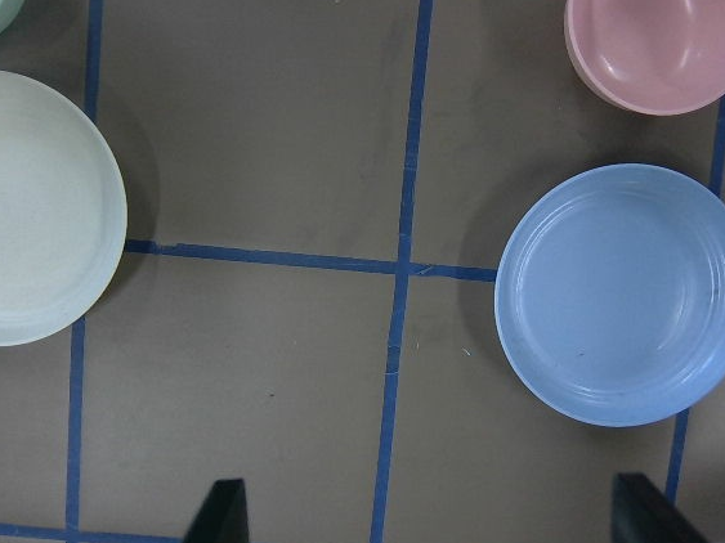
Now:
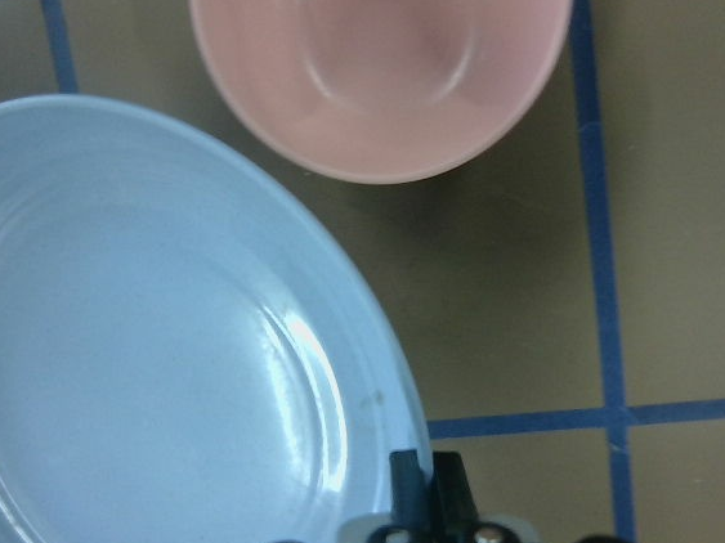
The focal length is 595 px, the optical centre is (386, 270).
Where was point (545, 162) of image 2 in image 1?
[704, 135]
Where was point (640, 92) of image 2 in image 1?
out of view
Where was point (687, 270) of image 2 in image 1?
out of view
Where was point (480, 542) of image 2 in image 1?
on the gripper
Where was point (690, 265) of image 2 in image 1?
out of view
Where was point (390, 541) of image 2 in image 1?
on the gripper
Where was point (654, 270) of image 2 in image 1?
out of view
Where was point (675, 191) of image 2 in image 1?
out of view
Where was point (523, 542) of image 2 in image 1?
on the gripper
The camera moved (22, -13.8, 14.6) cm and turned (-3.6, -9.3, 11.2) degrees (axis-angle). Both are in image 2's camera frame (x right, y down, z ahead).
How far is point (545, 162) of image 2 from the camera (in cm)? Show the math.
In image 1: (704, 135)
Lens distortion: small
Corrected for the turn = (704, 135) rotated by (3.6, 9.3, -11.2) degrees = (807, 1)
Disparity in x = 807 - 545 = 262 px
Pixels from centre = 807 - 386 = 421 px
Depth = (focal length * move right - pixels from centre * move ahead) / disparity = (595 * 22 - 421 * 14.6) / 262 = (13090 - 6146.6) / 262 = 6943.4 / 262 = 26.5 cm
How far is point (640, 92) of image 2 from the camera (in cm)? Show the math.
In image 1: out of view, so can't triangulate
Depth by eye: about 25.7 cm
